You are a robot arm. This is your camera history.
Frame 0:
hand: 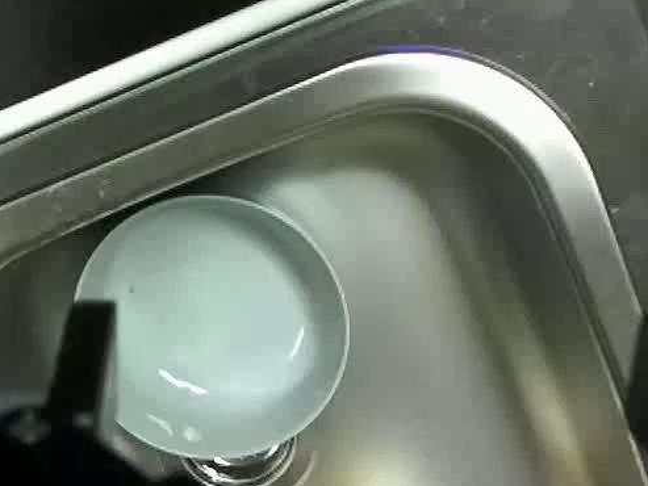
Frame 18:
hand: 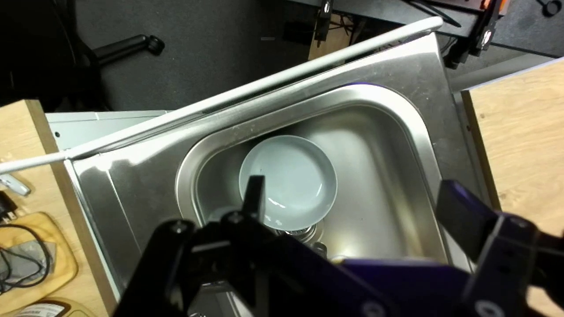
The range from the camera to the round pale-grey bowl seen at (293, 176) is 641 mm.
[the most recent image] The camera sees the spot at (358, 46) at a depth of 403 mm.
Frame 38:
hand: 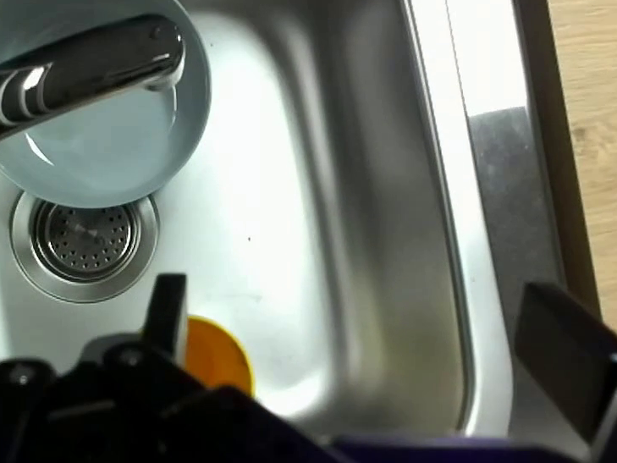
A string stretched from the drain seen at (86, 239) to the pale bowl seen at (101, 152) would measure 73 mm.
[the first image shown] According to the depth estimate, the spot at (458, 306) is 685 mm from the camera.
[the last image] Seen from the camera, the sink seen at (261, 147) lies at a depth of 533 mm.
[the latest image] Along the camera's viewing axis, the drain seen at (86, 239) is 492 mm out.
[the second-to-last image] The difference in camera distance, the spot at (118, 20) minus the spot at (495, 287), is 1253 mm.
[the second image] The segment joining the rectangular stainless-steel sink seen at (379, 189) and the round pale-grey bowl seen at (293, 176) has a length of 170 mm.
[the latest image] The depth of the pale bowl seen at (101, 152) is 494 mm.
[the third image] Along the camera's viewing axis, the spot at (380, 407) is 499 mm out.
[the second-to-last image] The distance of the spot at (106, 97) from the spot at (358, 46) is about 1295 mm.
